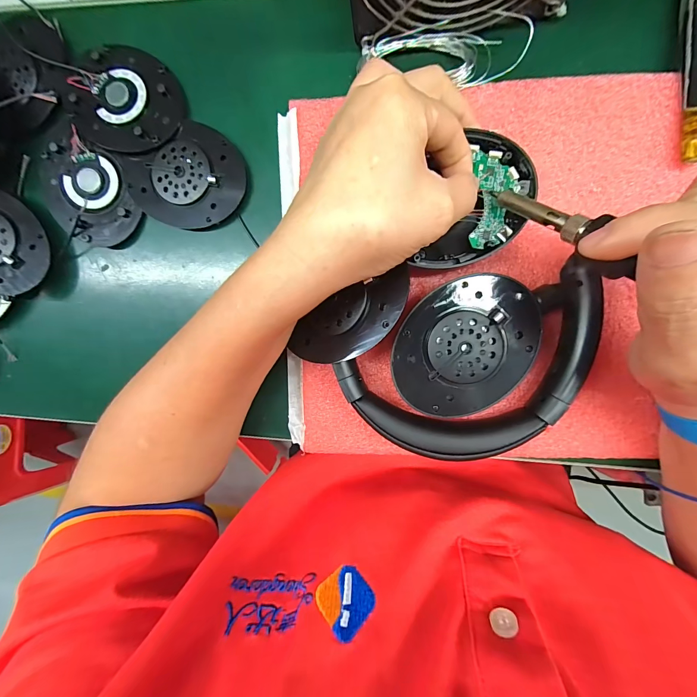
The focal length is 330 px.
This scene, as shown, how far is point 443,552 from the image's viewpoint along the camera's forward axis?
0.600 ft

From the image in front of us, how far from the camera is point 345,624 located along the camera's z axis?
15.0 cm

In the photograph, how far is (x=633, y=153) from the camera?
7.75 inches

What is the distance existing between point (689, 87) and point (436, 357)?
0.20 metres

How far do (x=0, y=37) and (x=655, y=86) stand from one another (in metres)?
0.42

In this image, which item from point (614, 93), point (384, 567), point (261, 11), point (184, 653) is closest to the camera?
point (184, 653)

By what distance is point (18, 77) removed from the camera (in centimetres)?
23.3

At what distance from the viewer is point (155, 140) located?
8.86 inches

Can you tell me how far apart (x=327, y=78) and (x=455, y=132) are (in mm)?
115

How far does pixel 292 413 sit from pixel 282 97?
0.712 ft

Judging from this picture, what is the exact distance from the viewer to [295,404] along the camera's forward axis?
245mm

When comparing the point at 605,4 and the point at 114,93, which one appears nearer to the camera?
the point at 605,4

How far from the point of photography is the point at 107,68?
0.23 m

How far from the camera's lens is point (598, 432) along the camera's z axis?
217mm

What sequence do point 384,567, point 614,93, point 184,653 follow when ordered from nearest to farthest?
point 184,653 → point 384,567 → point 614,93

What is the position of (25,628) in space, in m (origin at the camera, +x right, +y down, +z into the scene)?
(-0.143, 0.124, 0.148)

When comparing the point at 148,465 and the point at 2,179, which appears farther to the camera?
the point at 2,179

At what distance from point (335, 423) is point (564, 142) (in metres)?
0.23

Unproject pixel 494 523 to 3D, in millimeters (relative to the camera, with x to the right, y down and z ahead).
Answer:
(88, 106, 202)

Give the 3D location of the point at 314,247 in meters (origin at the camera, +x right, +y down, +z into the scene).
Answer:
(-0.014, -0.041, 0.137)

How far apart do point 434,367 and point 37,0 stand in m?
0.36

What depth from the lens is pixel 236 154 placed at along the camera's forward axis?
0.745ft

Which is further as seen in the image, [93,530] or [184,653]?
[93,530]
